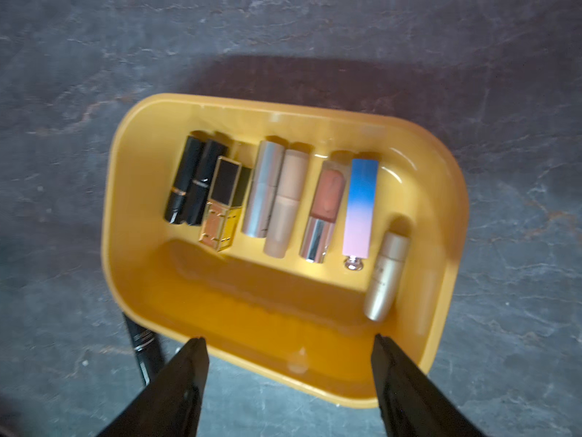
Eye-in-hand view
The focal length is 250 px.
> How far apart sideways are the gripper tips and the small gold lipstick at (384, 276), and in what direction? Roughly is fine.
3 inches to the right.
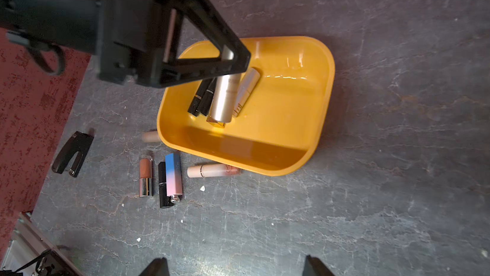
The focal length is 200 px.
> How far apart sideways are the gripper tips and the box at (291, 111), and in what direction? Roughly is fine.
3 inches to the right.
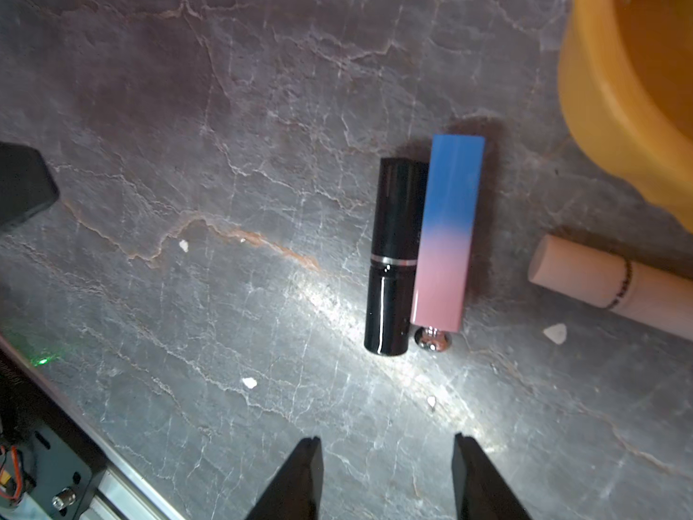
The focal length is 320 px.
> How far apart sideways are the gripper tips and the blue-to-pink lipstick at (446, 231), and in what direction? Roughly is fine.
1 inch to the right.
